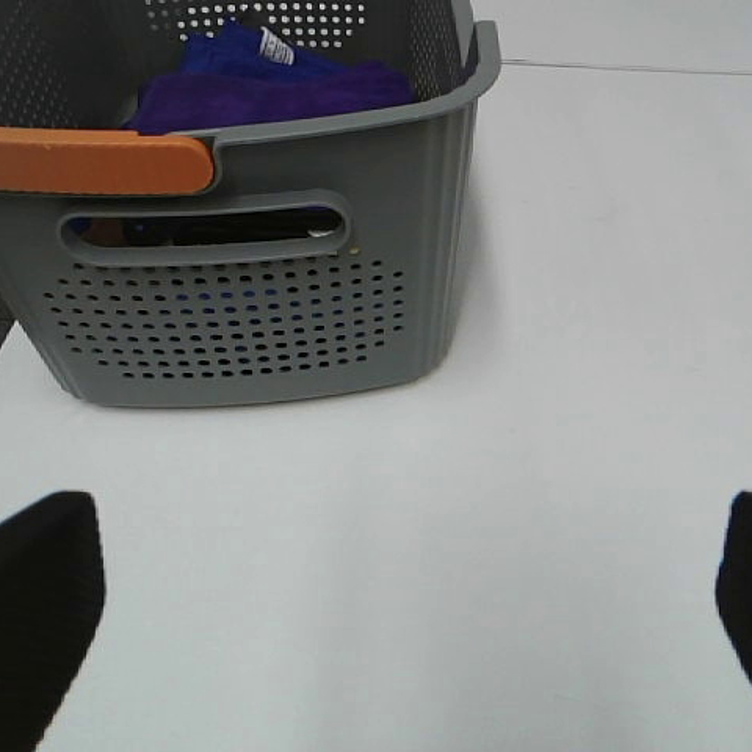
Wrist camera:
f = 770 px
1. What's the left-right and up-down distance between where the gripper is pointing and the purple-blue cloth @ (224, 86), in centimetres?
11.6 centimeters to the left / 4.8 centimeters up
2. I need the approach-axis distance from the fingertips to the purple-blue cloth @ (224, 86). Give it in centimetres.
around 42.3 centimeters
